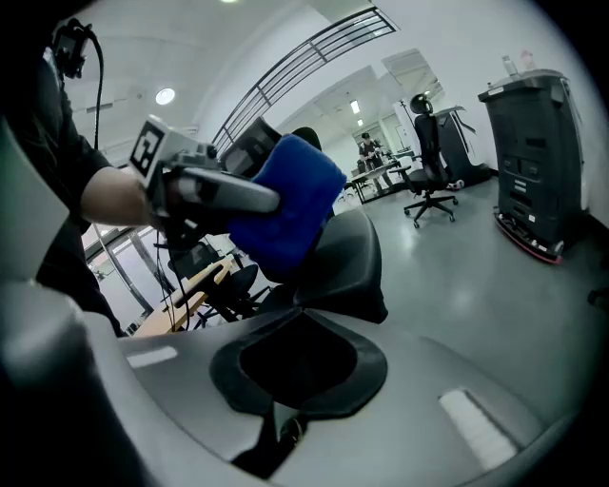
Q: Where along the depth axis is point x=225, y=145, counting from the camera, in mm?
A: 3542 mm
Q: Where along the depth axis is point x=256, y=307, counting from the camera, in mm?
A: 1380 mm
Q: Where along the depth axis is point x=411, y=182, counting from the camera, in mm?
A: 1152 mm
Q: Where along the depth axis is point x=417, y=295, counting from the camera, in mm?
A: 757 mm
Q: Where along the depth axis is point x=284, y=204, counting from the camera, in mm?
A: 138 mm
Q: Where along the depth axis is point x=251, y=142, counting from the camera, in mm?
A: 482 mm
